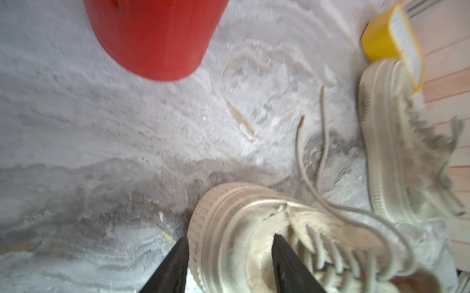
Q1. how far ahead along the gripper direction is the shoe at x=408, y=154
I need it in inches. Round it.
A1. That'd be 5 inches.

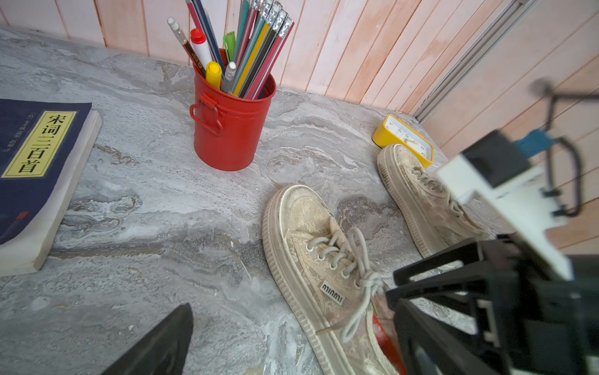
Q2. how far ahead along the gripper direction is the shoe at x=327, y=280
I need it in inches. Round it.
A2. That'd be 3 inches.

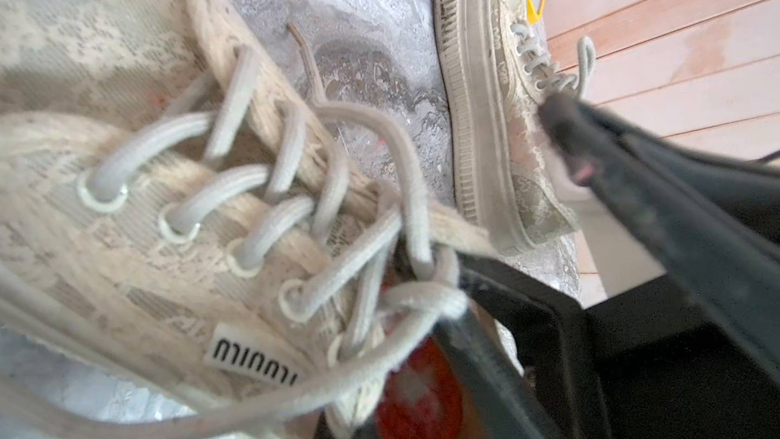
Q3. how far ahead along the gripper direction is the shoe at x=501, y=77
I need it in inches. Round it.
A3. That'd be 8 inches.

